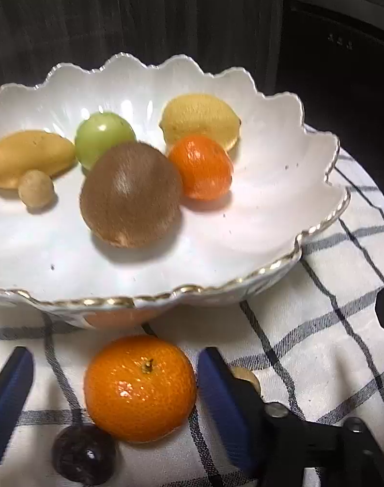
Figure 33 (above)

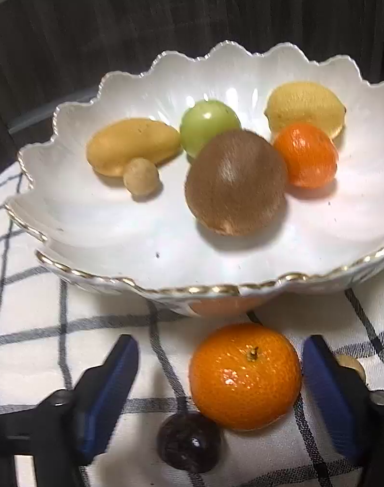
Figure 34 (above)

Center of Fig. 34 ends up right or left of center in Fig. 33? left
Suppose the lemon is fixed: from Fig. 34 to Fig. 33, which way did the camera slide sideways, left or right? right
